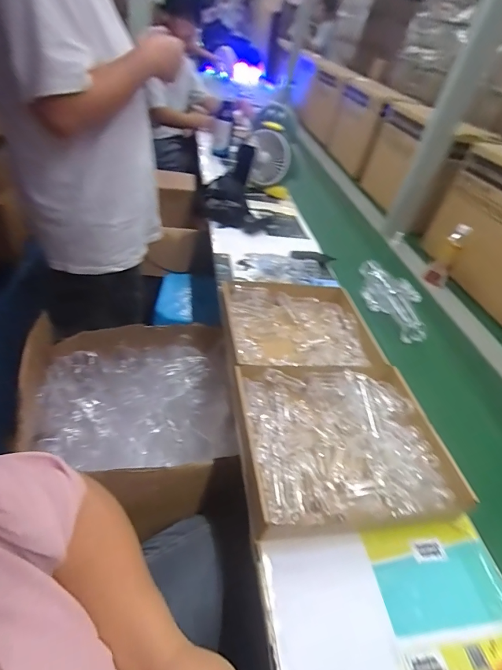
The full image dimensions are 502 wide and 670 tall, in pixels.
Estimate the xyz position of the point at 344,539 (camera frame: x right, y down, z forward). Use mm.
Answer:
(128, 281, 520)

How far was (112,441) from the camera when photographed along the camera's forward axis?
801 millimetres

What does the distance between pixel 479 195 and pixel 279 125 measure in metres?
0.69

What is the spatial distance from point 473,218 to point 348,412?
2.742 feet

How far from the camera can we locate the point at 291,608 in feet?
1.49

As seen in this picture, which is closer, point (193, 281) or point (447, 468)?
point (447, 468)

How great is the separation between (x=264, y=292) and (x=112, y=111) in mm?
461

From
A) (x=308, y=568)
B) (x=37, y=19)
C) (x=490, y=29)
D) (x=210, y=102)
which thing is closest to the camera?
(x=308, y=568)

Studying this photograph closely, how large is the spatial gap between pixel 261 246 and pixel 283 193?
0.33 m

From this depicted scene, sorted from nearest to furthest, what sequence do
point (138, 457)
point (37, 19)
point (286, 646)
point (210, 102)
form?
point (286, 646) → point (37, 19) → point (138, 457) → point (210, 102)

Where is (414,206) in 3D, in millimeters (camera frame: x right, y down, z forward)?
(579, -454, 1342)

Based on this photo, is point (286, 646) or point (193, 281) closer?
point (286, 646)

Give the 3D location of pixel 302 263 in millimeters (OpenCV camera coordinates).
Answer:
(136, -188, 999)

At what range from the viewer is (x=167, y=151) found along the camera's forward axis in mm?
2022

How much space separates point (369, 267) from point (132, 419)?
2.397 ft

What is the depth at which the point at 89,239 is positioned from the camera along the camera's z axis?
906 mm

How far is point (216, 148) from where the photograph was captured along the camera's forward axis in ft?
5.67

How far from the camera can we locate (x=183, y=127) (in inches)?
73.21

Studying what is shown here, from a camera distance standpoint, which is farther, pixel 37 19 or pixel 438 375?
pixel 438 375

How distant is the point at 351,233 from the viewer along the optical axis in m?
1.42

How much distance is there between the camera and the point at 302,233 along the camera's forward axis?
49.70 inches

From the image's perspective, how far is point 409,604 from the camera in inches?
18.71

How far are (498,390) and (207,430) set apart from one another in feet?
2.18
